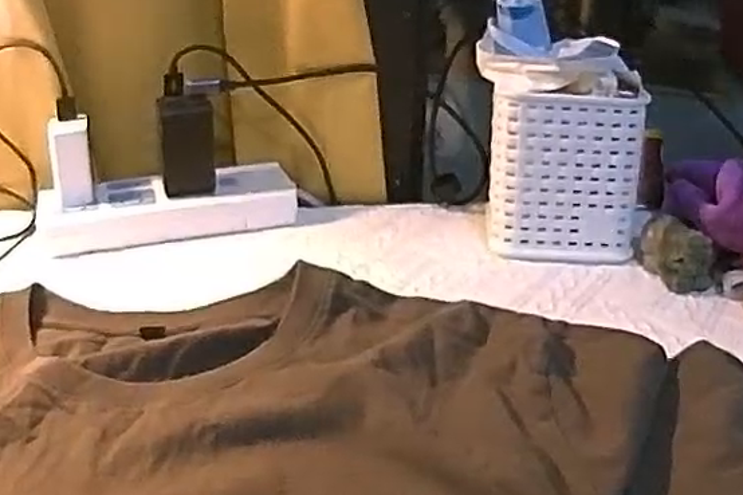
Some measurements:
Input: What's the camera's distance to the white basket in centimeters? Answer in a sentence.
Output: The camera is 50.8 cm from the white basket.
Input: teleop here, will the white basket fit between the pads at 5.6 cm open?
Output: nope
